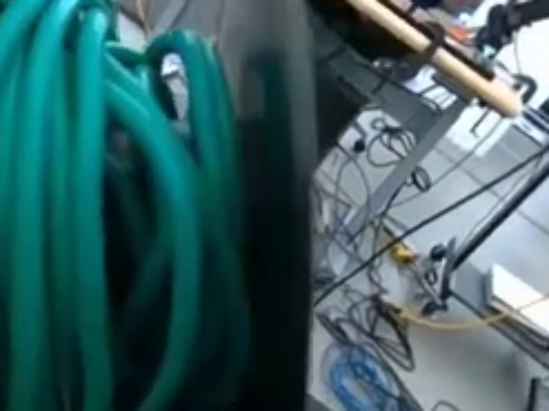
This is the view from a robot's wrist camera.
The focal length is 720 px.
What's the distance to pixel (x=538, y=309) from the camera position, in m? roughly 2.770 metres
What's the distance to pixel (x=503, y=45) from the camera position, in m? roughly 2.481 metres
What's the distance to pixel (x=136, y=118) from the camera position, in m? roughly 0.080 metres
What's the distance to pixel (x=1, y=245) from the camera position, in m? roughly 0.073 metres
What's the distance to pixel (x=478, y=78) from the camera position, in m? roughly 2.185 metres
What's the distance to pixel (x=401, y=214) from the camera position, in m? roughly 2.988 metres
